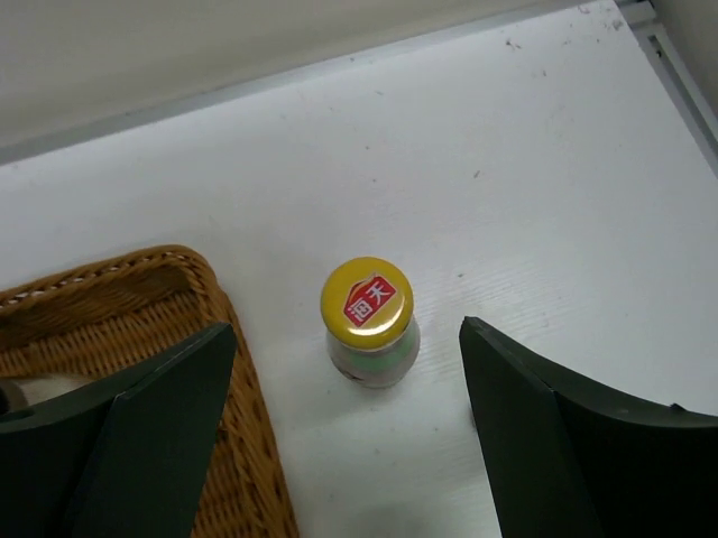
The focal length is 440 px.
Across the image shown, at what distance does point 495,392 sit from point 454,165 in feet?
0.981

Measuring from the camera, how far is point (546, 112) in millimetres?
388

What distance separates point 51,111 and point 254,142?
0.613 ft

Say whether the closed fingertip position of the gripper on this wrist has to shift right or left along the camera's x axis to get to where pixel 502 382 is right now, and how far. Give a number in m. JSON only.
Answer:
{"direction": "right", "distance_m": 0.038}

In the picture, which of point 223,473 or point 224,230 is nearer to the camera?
point 223,473

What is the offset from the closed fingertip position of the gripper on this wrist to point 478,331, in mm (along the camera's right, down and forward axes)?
(39, -3, -23)

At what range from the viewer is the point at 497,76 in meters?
0.401

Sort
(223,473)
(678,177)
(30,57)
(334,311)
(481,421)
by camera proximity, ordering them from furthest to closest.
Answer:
(678,177), (30,57), (223,473), (334,311), (481,421)

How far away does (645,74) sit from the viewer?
0.395m

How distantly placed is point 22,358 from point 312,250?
24.0cm

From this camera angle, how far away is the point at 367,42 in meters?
0.417

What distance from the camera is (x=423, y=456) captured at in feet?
1.032

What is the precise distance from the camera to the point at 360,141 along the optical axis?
1.273 feet

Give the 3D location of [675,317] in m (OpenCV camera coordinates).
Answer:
(0.241, 0.034, 0.334)

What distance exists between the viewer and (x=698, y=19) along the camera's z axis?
410 millimetres

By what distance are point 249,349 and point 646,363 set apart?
0.300 metres

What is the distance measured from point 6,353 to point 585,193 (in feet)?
1.581

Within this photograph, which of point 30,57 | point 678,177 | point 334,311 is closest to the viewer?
point 334,311

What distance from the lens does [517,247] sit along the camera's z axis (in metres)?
0.355

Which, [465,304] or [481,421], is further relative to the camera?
[465,304]

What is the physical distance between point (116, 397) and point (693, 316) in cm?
39.2

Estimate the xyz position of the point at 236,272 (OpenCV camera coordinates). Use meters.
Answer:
(-0.102, 0.000, 0.359)

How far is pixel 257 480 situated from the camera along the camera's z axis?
25.6 cm

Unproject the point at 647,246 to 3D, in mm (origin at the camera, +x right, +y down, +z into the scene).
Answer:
(230, -22, 351)

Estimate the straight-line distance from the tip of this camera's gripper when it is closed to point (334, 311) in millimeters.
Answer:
8

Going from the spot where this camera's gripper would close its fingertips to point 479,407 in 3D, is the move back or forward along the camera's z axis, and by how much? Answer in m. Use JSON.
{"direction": "back", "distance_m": 0.025}

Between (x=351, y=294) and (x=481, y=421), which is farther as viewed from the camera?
(x=351, y=294)
